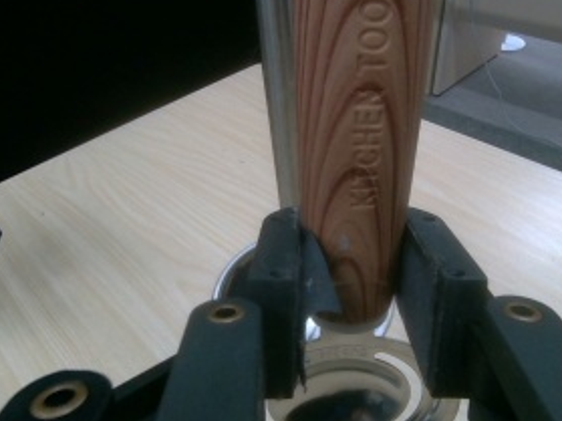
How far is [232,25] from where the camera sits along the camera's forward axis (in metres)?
1.51

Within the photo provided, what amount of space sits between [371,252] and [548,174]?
44.0cm

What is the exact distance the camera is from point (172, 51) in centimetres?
139.6

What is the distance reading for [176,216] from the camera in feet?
1.47

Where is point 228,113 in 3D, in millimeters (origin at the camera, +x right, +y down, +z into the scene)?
(-69, -129, 590)

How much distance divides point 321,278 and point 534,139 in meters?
1.79

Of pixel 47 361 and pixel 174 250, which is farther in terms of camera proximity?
pixel 174 250

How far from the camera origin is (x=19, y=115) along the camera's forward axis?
3.811 feet

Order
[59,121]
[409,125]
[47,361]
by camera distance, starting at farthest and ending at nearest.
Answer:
[59,121], [47,361], [409,125]

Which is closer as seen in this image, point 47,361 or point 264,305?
point 264,305

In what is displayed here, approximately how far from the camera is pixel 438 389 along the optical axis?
2.98 inches

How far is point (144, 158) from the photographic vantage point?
0.53 m

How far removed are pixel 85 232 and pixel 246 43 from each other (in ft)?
4.33

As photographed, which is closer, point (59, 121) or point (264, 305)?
point (264, 305)

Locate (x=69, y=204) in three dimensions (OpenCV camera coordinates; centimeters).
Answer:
(-22.4, -0.6, 48.0)

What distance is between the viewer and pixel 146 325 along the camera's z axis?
0.35m

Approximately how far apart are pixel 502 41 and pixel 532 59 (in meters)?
0.17

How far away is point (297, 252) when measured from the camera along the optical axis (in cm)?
8.3

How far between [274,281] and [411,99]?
4.0 centimetres

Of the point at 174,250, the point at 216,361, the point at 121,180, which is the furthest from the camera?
the point at 121,180

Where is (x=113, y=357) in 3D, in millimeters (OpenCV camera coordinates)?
(-125, 111, 337)

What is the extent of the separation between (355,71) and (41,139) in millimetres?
1342

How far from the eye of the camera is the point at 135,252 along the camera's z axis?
1.368ft
